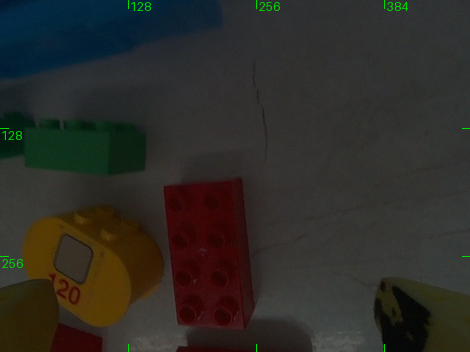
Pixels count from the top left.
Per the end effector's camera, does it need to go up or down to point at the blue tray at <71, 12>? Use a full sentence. For pointing at the blue tray at <71, 12>, the required shift in the wrist image is up.
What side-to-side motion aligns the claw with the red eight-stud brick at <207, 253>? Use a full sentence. The side offset from the fingertips to the red eight-stud brick at <207, 253> works out to 3 millimetres left.
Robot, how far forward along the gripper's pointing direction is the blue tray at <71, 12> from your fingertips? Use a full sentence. The forward distance from the fingertips along the gripper's axis to the blue tray at <71, 12> is 66 millimetres.
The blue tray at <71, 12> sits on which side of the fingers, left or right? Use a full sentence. In this image, the blue tray at <71, 12> sits on the gripper's left.
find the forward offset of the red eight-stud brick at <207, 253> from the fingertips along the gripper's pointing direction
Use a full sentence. The along-axis distance from the fingertips to the red eight-stud brick at <207, 253> works out to 50 millimetres.
